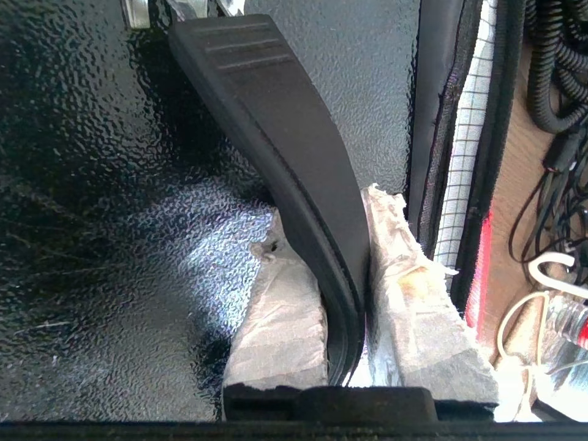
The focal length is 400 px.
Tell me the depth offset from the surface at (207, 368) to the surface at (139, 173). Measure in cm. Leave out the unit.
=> -7.6
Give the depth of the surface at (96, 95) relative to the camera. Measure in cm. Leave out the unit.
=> 20.5
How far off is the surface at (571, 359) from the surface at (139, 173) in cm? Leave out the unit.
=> 98.2
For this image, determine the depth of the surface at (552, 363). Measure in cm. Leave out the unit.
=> 78.0
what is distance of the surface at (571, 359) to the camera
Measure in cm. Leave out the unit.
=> 83.6
